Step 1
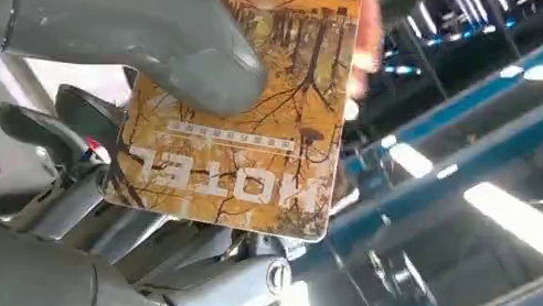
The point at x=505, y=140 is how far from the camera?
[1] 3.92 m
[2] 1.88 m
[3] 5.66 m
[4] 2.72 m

1

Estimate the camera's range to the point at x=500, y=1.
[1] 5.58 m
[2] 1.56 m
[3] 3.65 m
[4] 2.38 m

1

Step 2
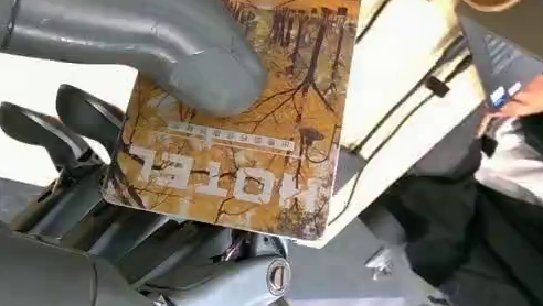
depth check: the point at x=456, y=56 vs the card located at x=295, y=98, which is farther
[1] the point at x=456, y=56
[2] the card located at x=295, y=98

1

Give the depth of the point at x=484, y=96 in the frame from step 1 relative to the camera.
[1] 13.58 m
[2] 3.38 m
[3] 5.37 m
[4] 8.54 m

3

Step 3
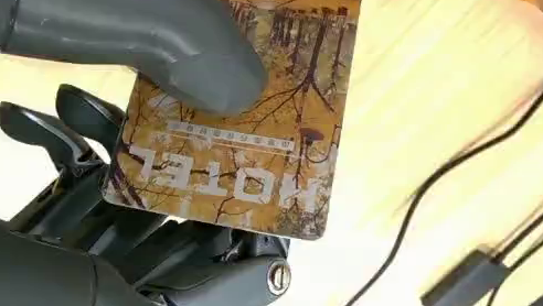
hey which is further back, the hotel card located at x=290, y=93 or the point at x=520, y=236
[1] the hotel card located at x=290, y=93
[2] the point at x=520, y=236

2

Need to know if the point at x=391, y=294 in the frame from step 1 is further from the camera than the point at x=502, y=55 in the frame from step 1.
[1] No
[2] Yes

1

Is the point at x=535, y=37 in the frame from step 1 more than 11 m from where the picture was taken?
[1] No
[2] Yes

1

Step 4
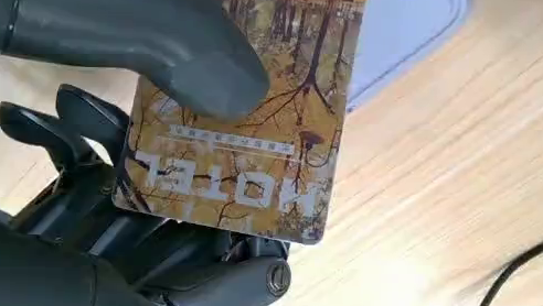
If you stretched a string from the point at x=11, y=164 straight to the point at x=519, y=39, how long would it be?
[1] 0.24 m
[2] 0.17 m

1

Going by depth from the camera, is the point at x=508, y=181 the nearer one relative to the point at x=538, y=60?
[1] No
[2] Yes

1

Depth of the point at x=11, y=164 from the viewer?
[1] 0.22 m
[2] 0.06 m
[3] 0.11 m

1

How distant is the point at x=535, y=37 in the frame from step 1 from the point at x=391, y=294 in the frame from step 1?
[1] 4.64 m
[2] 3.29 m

1

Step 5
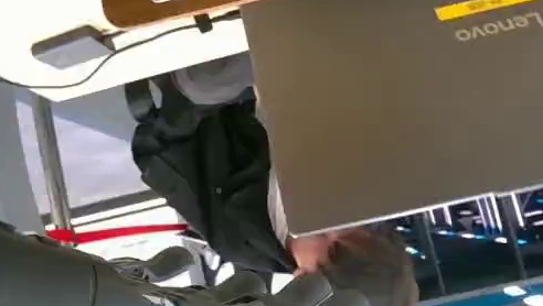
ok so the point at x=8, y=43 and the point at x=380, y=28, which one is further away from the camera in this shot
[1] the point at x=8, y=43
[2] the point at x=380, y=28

1

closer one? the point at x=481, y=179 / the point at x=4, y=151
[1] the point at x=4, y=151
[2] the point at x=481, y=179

2

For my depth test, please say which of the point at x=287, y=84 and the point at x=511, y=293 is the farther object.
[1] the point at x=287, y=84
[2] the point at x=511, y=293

2

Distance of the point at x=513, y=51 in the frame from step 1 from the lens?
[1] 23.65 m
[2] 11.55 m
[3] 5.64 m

3

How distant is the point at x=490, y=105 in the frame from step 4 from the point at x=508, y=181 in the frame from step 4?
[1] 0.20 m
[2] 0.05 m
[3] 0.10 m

2

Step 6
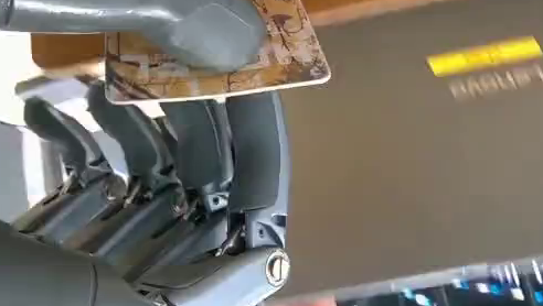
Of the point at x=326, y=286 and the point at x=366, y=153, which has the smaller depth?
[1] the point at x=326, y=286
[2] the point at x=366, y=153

1

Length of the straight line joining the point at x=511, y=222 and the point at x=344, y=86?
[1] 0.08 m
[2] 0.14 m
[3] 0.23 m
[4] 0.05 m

2

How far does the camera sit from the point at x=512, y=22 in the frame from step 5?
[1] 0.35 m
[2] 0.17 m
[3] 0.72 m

1

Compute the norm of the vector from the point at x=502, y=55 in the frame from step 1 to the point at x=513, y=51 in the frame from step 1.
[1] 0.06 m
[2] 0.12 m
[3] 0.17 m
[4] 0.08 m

2

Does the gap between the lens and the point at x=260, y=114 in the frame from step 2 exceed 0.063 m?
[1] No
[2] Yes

2

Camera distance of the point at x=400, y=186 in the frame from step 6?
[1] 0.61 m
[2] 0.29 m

2

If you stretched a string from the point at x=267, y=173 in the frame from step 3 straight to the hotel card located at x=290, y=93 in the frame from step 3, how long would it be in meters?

0.02 m

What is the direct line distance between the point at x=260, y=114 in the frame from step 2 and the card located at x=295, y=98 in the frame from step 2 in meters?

0.01 m

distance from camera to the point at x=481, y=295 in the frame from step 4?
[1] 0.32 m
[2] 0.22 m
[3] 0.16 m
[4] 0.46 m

1

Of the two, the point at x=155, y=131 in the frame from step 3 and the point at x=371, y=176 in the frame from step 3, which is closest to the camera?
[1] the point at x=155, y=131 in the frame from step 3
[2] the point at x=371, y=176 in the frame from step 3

1

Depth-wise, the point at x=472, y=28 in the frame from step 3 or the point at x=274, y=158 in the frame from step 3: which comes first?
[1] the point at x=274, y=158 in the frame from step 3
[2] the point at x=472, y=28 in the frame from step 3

1

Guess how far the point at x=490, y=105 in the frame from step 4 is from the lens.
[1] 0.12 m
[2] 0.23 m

2

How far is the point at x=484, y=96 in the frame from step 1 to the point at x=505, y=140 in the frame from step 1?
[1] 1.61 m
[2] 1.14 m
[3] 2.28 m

1

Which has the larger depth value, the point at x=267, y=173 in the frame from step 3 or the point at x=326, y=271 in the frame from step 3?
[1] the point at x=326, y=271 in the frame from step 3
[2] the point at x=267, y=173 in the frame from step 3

1

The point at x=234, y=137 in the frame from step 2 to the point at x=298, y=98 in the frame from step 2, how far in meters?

0.02 m

